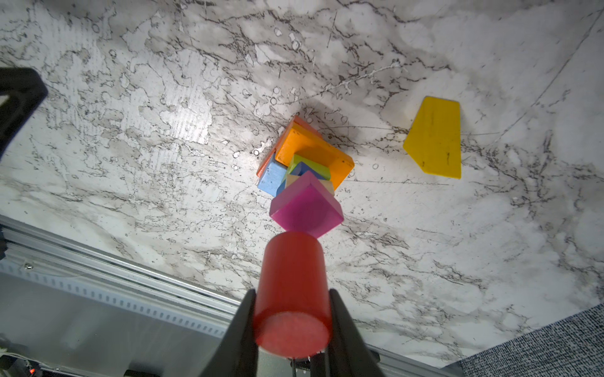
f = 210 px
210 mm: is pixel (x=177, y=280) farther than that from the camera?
Yes.
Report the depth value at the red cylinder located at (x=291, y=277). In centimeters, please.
7.8 cm.
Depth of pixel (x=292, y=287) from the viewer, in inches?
Pixel (x=292, y=287) sits about 3.0 in away.
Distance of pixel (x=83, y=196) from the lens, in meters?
I'd estimate 0.234 m.
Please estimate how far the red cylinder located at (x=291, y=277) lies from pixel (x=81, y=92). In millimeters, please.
It comes to 226 mm.
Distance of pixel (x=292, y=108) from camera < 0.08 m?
No.
